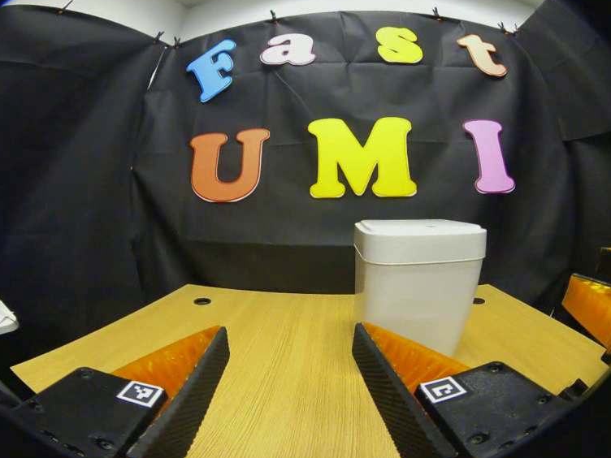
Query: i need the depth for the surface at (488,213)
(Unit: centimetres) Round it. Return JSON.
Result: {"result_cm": 72}
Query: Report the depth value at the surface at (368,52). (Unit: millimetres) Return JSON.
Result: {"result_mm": 746}
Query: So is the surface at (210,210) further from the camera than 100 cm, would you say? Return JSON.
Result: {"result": false}
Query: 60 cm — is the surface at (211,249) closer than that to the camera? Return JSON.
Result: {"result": false}
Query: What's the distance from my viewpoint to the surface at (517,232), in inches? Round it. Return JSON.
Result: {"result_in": 27}
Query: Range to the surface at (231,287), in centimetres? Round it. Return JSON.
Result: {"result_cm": 83}
